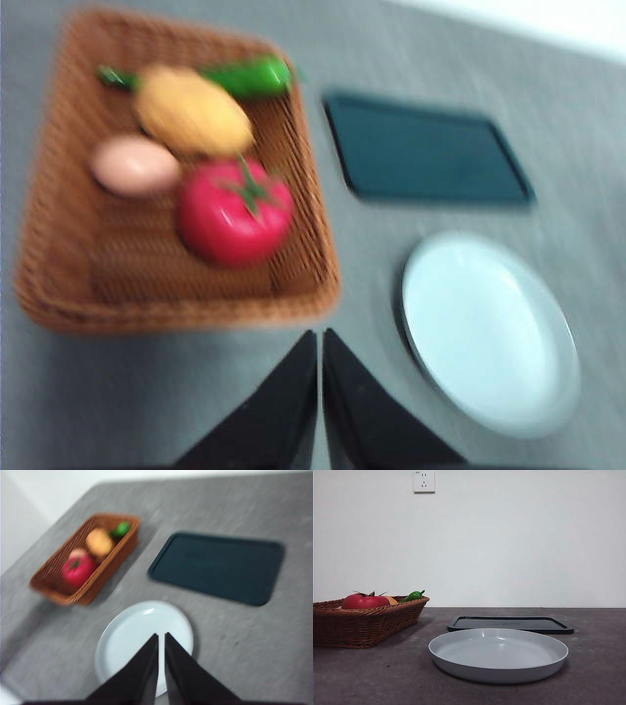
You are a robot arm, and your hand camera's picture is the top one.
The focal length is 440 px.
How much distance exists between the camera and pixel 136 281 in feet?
1.04

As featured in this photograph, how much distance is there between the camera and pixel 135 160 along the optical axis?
324 millimetres

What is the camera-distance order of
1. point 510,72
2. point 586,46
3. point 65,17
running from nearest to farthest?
point 65,17, point 510,72, point 586,46

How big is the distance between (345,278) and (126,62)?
0.28 meters

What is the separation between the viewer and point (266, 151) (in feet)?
1.34

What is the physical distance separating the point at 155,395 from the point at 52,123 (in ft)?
0.64

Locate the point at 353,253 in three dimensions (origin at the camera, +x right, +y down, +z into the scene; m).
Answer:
(0.031, 0.017, 0.416)

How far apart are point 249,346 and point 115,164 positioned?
6.42 inches

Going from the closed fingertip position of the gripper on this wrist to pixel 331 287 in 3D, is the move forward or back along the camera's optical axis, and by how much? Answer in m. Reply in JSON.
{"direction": "forward", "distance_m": 0.188}

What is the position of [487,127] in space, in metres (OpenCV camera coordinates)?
(0.233, -0.152, 0.622)

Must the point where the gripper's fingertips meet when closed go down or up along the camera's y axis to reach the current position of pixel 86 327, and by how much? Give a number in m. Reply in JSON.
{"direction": "down", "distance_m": 0.020}

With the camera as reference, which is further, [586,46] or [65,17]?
[586,46]

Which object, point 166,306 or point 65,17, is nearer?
point 166,306

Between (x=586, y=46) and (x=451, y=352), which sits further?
(x=586, y=46)

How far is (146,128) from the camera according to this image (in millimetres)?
357

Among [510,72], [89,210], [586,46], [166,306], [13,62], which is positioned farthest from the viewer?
[586,46]

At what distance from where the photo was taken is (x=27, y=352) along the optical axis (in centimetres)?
27.8

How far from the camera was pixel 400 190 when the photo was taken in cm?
48.3

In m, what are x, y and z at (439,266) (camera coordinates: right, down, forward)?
(0.118, 0.031, 0.441)

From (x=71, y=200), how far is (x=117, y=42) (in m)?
0.17

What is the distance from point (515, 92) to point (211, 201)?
0.60 meters

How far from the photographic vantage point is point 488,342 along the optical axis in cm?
41.5

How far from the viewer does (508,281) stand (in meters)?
0.47

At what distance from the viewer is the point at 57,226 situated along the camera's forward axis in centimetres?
27.8

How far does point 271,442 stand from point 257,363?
0.868 feet

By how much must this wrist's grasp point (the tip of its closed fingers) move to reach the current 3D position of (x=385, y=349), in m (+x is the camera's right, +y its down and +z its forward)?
(0.054, 0.066, 0.252)

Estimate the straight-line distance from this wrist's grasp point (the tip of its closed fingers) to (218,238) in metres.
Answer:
0.19
